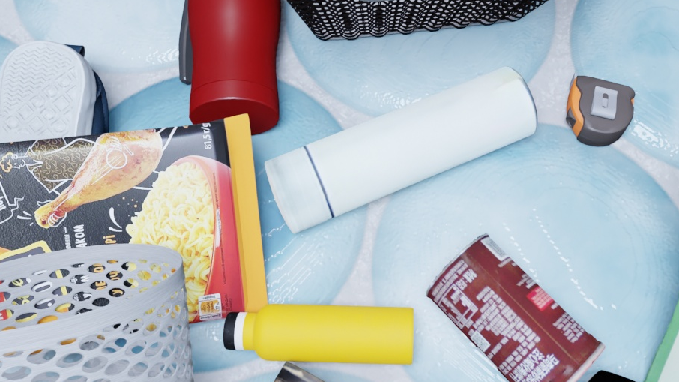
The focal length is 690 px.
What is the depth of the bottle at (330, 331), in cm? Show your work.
Opposite edges: (223, 331), (413, 335)
Actual span across the view ≈ 14.7 cm
Span in pixels = √((413 − 223)² + (335 − 331)²) = 190 px
Depth = focal length × actual span ÷ span in pixels = 690 × 14.7 ÷ 190 = 53.4 cm
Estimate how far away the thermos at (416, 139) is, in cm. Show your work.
Opposite edges: (274, 200), (531, 96)
Actual span across the view ≈ 23.6 cm
Span in pixels = √((531 − 274)² + (200 − 96)²) = 277 px
Depth = focal length × actual span ÷ span in pixels = 690 × 23.6 ÷ 277 = 58.8 cm
